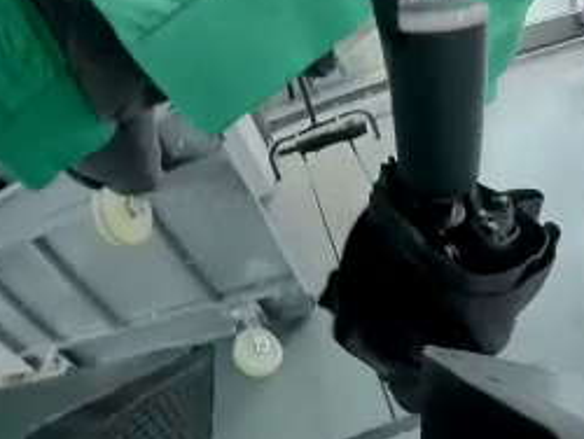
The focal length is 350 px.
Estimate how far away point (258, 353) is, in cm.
83.3
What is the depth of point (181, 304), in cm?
85.9
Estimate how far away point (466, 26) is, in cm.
9.7
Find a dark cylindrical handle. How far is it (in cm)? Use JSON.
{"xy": [447, 99], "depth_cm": 11.4}
